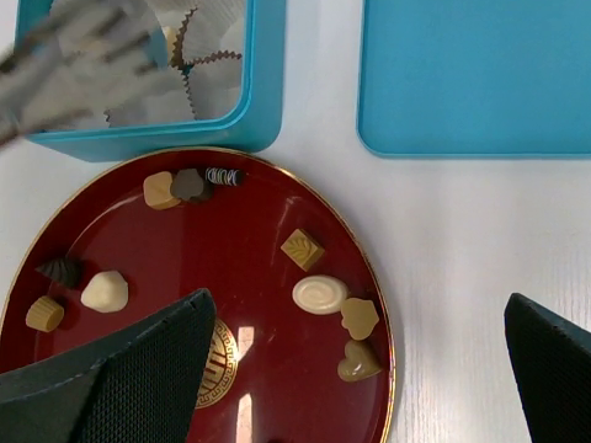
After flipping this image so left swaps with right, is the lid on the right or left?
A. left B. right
A

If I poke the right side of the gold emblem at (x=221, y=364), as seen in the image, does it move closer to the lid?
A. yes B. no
B

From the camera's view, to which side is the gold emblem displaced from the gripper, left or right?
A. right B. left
B

